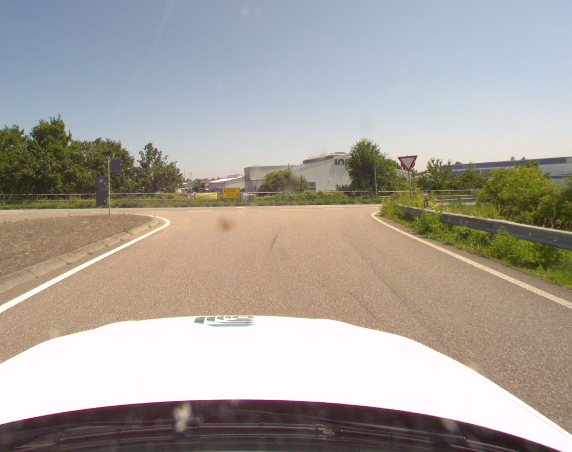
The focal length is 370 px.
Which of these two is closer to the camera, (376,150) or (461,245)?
(461,245)

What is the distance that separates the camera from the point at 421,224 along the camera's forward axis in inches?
460

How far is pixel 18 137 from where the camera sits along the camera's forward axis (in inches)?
1330

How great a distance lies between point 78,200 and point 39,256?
2985cm

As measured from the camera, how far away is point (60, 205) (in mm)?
29297

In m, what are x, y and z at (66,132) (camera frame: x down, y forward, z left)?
(-9.58, 34.56, 23.31)

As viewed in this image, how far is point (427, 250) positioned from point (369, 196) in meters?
34.1

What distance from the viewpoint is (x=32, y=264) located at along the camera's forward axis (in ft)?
19.4

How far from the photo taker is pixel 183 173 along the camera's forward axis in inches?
1541

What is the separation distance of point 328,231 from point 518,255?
195 inches

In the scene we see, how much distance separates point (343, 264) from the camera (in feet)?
23.1

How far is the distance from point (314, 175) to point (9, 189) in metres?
53.7

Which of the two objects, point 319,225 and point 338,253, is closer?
point 338,253

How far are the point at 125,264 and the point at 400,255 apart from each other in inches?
213

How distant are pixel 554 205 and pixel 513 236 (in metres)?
7.45

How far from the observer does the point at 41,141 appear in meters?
33.3

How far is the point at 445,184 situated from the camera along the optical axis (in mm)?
47074

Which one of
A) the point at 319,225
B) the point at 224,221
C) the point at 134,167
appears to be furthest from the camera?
the point at 134,167

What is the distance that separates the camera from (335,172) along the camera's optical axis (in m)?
76.1

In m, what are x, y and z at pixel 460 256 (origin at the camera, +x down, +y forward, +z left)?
(0.52, 8.19, -3.33)

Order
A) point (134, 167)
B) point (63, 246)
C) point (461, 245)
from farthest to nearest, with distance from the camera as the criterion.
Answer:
point (134, 167)
point (461, 245)
point (63, 246)

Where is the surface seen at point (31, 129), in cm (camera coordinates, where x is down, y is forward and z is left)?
(-947, 3260, 2587)

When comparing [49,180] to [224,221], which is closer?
[224,221]
